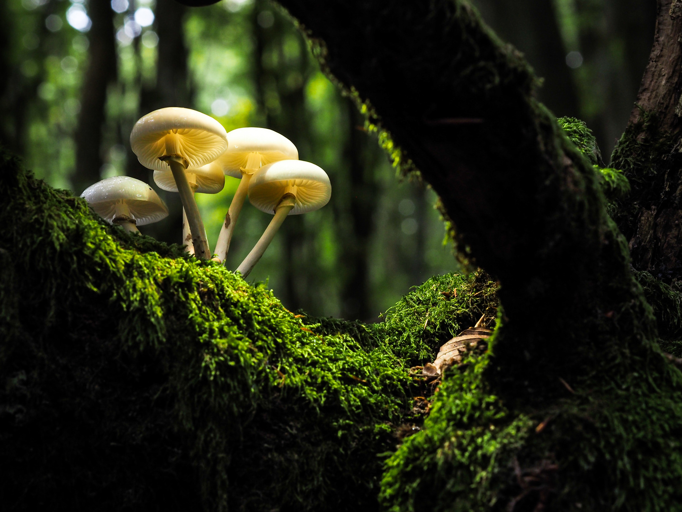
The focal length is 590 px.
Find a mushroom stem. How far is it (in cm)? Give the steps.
Position in the image: (189, 207)
Endpoints: (174, 157), (205, 258)
Apparent size = sqrt((205 - 174)**2 + (258 - 157)**2) = 106 px
Real size ~ 5.2 cm
Distance from the camera = focal length * real size / apparent size = 590 * 5.2 / 106 = 28.9 cm
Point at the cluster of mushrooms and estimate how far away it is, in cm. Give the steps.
Position in the image: (205, 170)
Endpoints: (88, 187), (330, 185)
Apparent size = sqrt((330 - 88)**2 + (187 - 185)**2) = 242 px
Real size ~ 12.8 cm
Distance from the camera = focal length * real size / apparent size = 590 * 12.8 / 242 = 31.2 cm
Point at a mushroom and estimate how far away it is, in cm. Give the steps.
Position in the image: (181, 154)
Endpoints: (167, 108), (208, 257)
Apparent size = sqrt((208 - 167)**2 + (257 - 108)**2) = 155 px
Real size ~ 7.6 cm
Distance from the camera = focal length * real size / apparent size = 590 * 7.6 / 155 = 28.9 cm
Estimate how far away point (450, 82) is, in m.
0.175
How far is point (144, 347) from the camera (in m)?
0.208
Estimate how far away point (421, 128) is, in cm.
18.1
